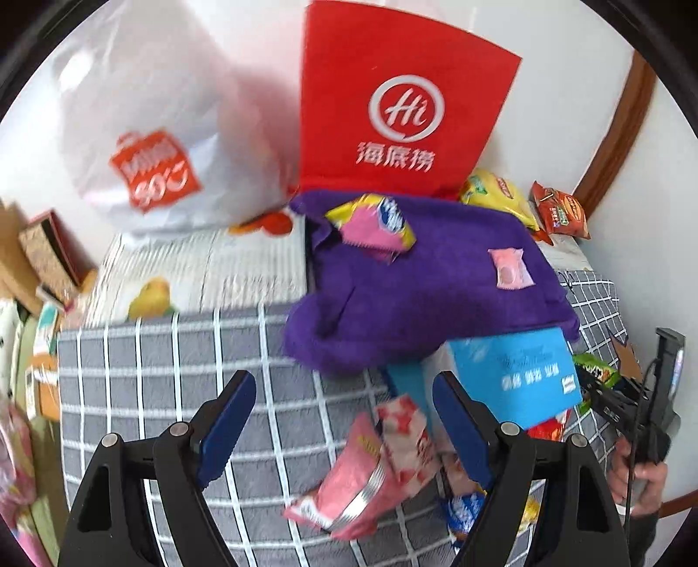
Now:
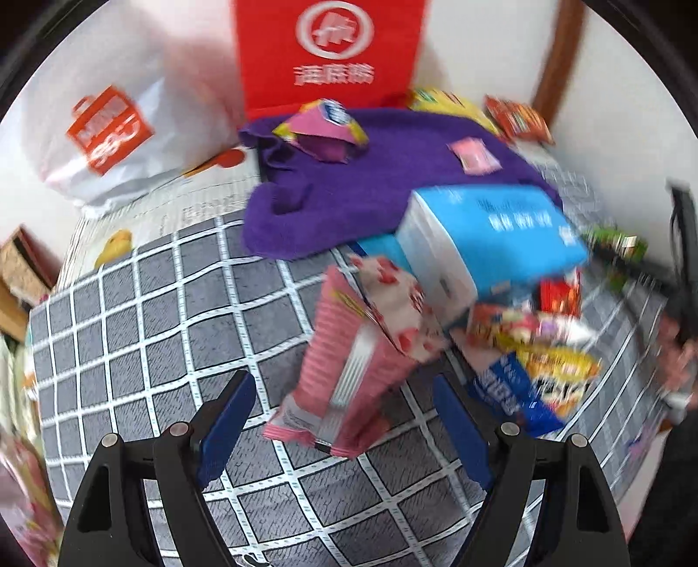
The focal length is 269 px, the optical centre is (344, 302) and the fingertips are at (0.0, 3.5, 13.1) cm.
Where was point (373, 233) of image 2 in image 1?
[401, 362]
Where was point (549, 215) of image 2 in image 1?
[557, 367]
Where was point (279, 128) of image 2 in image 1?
[332, 212]
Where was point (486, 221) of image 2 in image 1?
[499, 383]
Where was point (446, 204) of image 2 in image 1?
[469, 362]
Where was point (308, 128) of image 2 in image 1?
[362, 237]
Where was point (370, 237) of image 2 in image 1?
[398, 363]
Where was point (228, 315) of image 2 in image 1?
[263, 412]
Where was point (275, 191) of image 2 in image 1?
[319, 304]
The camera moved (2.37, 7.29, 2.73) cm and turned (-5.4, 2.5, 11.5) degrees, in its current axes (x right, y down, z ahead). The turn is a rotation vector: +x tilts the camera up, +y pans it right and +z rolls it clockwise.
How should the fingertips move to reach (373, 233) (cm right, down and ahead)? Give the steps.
Match in image 1: (401, 362)
Lens distortion: small
With the camera's turn undone = (401, 362) rotated by (5.4, -2.5, -11.5) degrees = (396, 325)
Disparity in y = 325 - 233 = 92 px
Pixels from centre = 325 - 302 = 23 px
Depth = (focal length * move down - pixels from centre * move ahead) / disparity = (269 * 7.29 - 23 * 2.73) / 92 = (1961.01 - 62.79) / 92 = 1898.22 / 92 = 20.6 cm
Right of the camera = (x - centre x) * depth / focal length = (373 - 344) * 20.6 / 269 = 2.2 cm
Down from the camera = (y - centre y) * depth / focal length = (233 - 302) * 20.6 / 269 = -5.3 cm
Offset = (right, down, depth) - fingertips = (2.2, -5.3, 20.6) - (0.0, 3.5, 13.1) = (2.2, -8.8, 7.5) cm
Between the fingers? no
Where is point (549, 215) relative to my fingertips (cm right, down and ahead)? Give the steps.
Match in image 1: (557, 367)
Lens distortion: too large to triangulate
Depth: about 17.0 cm
Right of the camera: about 17.4 cm
Down from the camera: about -7.5 cm
Offset = (right, down, depth) - fingertips = (17.4, -7.5, 17.0) - (0.0, 3.5, 13.1) = (17.4, -11.0, 3.9) cm
Between the fingers? no
